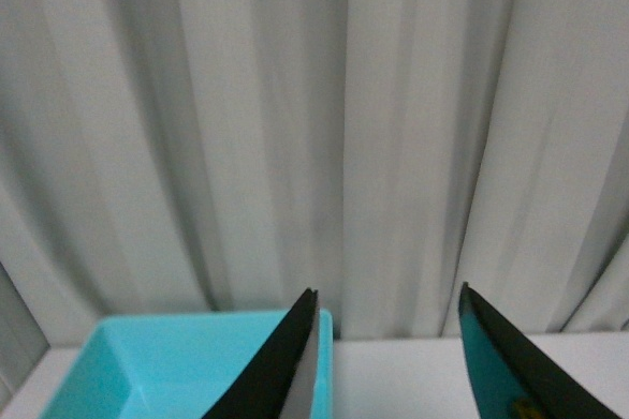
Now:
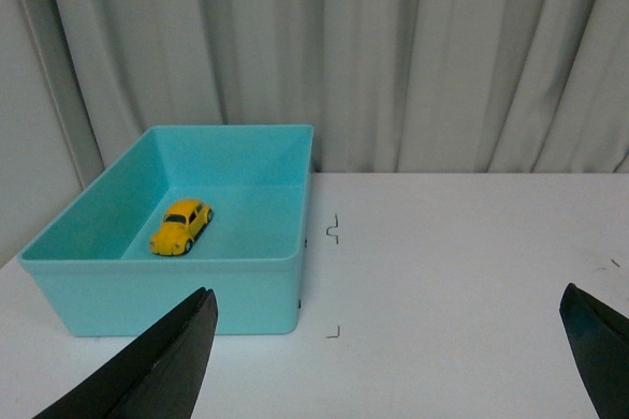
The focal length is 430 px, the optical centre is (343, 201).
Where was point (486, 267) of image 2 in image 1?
hidden
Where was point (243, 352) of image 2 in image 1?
out of view
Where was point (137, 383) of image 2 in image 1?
on the gripper
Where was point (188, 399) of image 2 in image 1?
on the gripper
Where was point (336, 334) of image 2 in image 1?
out of view
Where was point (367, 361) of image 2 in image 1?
out of view
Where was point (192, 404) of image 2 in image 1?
on the gripper
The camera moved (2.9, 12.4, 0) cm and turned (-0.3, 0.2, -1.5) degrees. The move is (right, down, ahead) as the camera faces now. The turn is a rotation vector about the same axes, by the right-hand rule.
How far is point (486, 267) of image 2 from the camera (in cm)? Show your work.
In image 1: hidden, so can't triangulate
Depth by eye ≈ 51.0 cm
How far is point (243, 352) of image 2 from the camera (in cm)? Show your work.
In image 1: out of view, so can't triangulate
Depth by eye ≈ 39.7 cm
